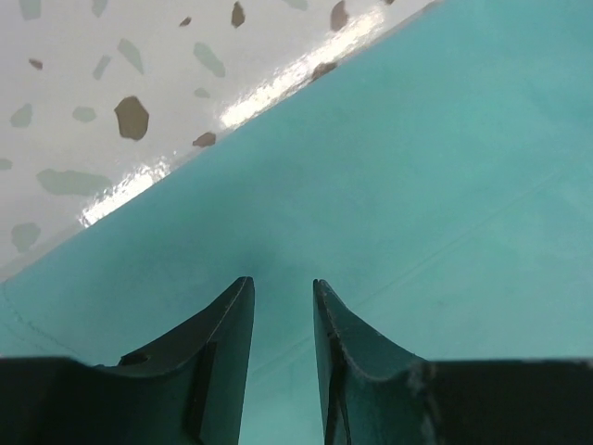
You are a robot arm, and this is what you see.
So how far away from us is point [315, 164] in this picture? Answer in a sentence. Its depth is about 18.3 cm.
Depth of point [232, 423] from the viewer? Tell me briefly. Depth: 9.8 cm.
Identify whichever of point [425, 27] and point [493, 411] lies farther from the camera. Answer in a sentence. It's point [425, 27].
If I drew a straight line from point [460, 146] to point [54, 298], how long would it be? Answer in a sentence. That's roughly 22.2 cm.
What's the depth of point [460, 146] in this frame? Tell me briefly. About 19.9 cm.
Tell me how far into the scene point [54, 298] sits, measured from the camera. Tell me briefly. Around 17.0 cm.
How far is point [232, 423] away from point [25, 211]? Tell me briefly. Estimated: 13.6 cm.
